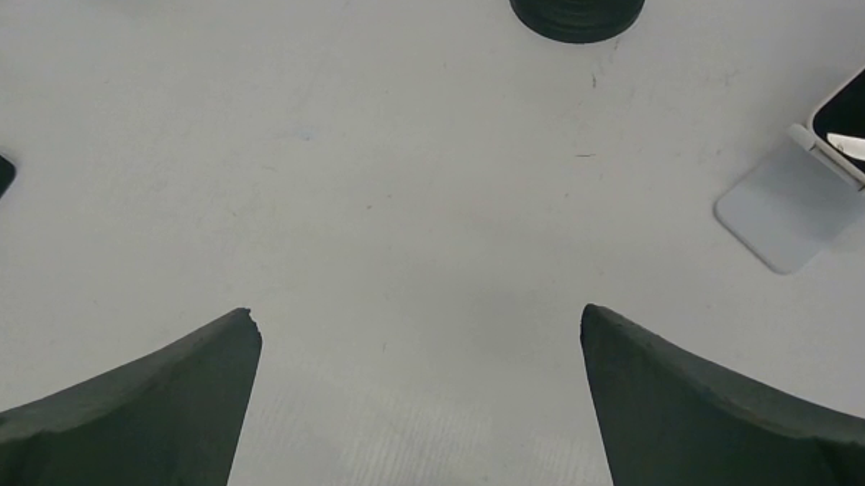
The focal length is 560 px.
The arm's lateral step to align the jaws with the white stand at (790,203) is 25.0 centimeters right.
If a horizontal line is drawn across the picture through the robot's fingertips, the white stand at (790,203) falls above it.
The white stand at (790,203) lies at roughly 37.8 centimeters from the camera.
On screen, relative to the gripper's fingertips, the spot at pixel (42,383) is lower.
